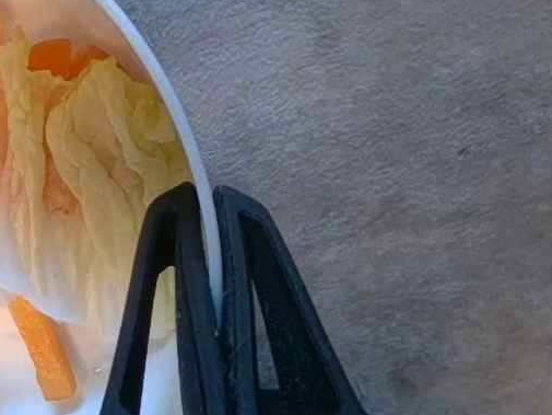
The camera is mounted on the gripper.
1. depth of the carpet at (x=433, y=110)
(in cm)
Approximately 72.3 cm.
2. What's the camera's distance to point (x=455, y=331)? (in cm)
Approximately 78.6 cm.
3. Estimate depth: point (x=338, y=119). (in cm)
Approximately 72.6 cm.
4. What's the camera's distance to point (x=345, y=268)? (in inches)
Approximately 30.2 in.
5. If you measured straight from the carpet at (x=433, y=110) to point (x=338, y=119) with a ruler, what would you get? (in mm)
Approximately 90 mm.
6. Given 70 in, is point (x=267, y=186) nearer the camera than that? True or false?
True.
